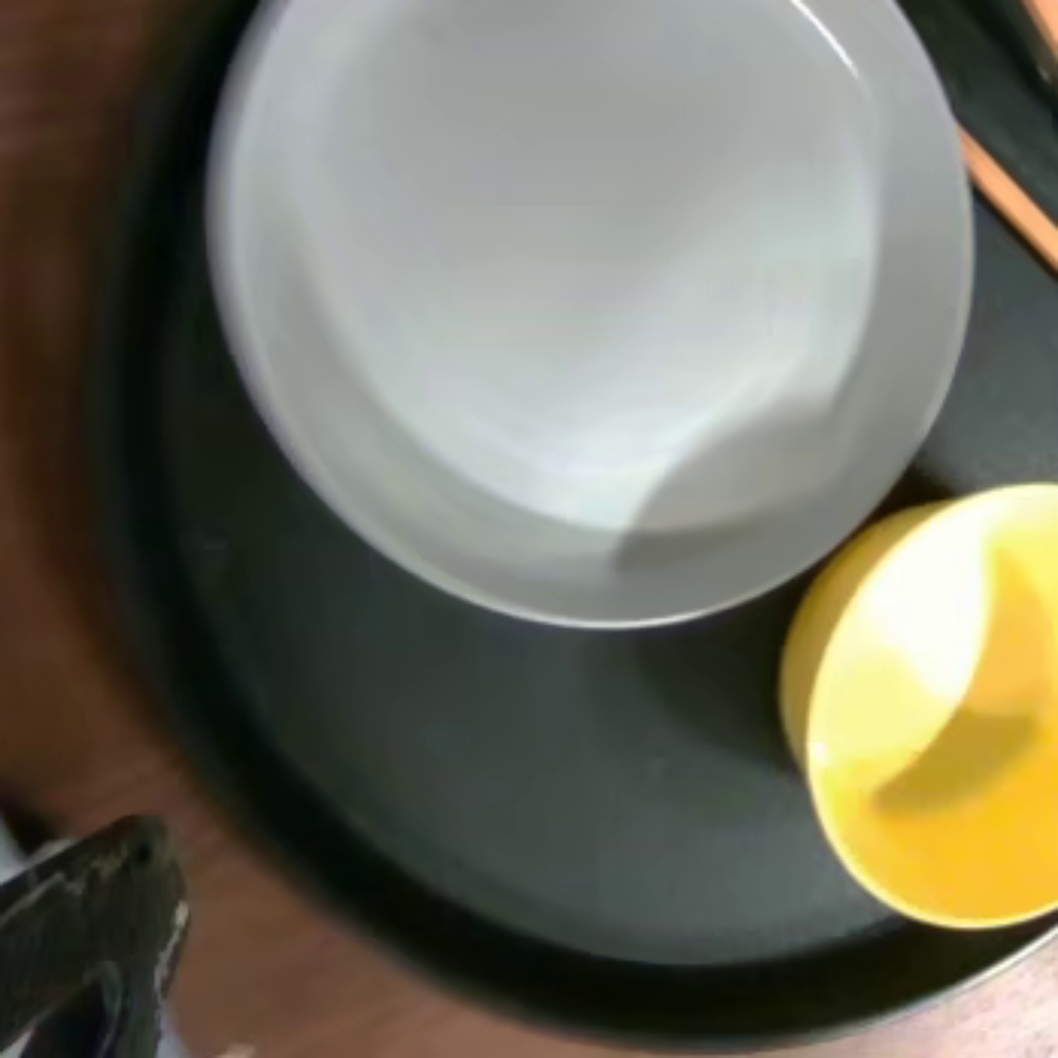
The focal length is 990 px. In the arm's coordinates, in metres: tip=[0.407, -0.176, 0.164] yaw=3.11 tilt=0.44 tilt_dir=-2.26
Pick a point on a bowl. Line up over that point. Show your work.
Bowl: pixel (592, 213)
Where the gripper would land: (490, 583)
Offset right in the picture ≈ 0.028 m
Offset up in the picture ≈ 0.092 m
Picture right, in the arm's axes = (cos(yaw), sin(yaw)) = (cos(3.11), sin(3.11)) = (-1.000, 0.032)
Picture up, in the arm's axes = (-sin(yaw), cos(yaw)) = (-0.032, -1.000)
Move = offset right × picture right + offset up × picture up = 0.028 × (-1.000, 0.032) + 0.092 × (-0.032, -1.000) = (-0.031, -0.091) m
Target = tip + move = (0.407, -0.176) + (-0.031, -0.091) = (0.376, -0.267) m
Length of the move = √((-0.031)² + (-0.091)²) = 0.096 m
Lined up already (within 0.02 m)? 0.096 ≥ 0.02, so no
